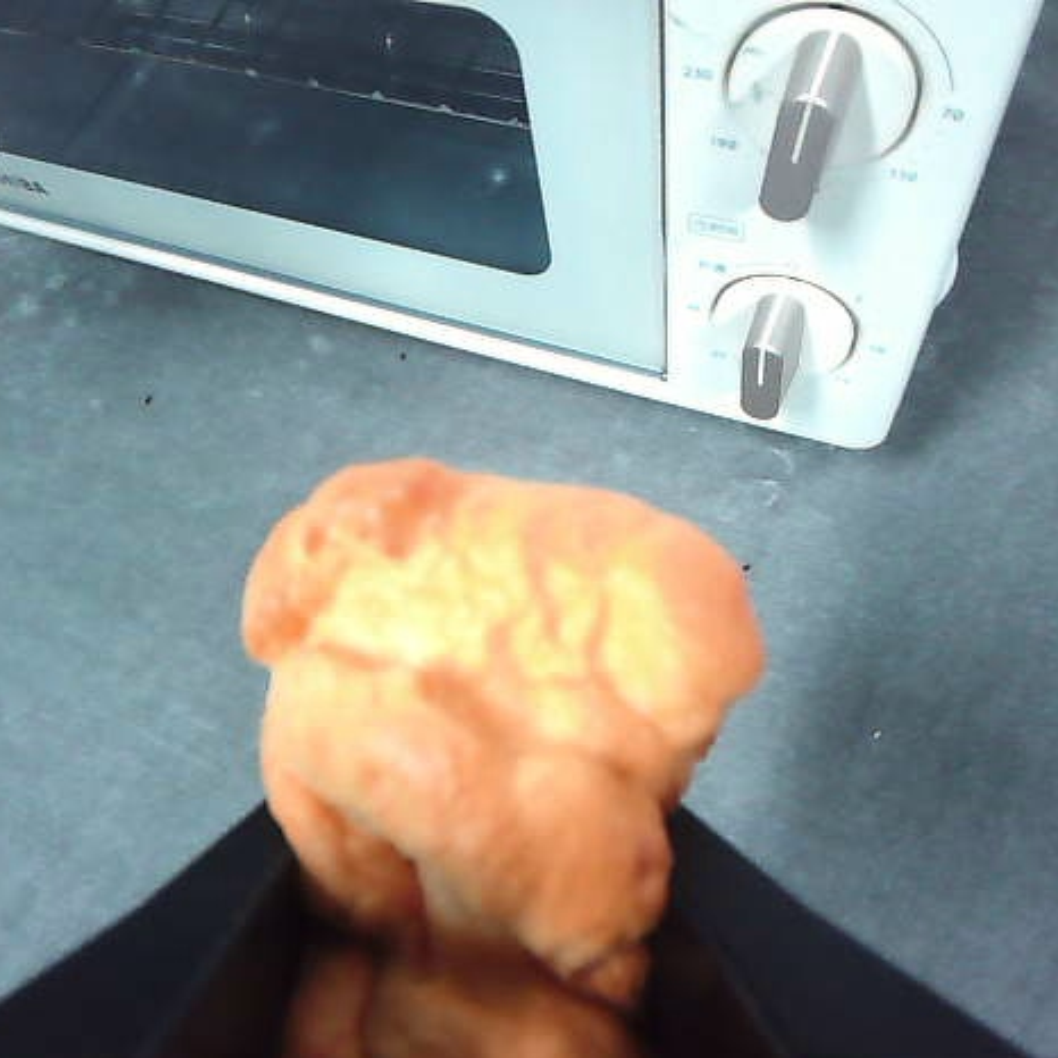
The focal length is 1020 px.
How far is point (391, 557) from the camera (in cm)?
9.6
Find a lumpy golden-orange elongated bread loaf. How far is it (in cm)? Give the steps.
Location: (514, 659)
Edges: (419, 944), (541, 483)
Size in pixels = sqrt((541 - 419)^2 + (944 - 483)^2) = 477 px
Real size ≈ 4.5 cm
Distance from the camera = focal length * real size / size in pixels = 1020 * 4.5 / 477 = 9.6 cm
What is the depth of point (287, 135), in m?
0.406
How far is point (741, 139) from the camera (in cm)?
21.5
